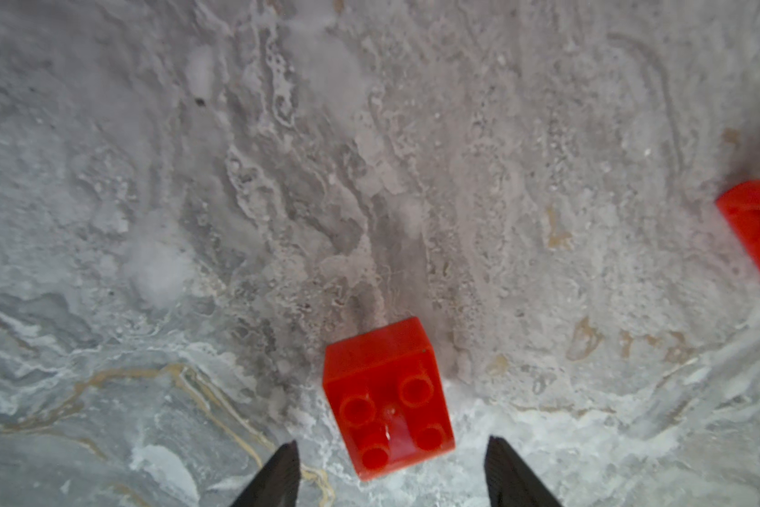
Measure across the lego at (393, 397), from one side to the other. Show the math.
Actual size ~ 2.9 cm
Edges: (335, 417), (440, 382)
Size in pixels = sqrt((440 - 335)**2 + (417 - 382)**2) = 111 px
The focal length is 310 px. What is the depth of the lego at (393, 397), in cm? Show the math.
Depth = focal length * actual size / size in pixels = 310 * 2.9 / 111 = 8.1 cm
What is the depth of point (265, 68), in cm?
7.3
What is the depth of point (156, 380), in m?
0.09
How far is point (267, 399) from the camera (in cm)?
9.9
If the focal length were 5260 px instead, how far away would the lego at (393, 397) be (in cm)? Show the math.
Depth = focal length * actual size / size in pixels = 5260 * 2.9 / 111 = 137.4 cm
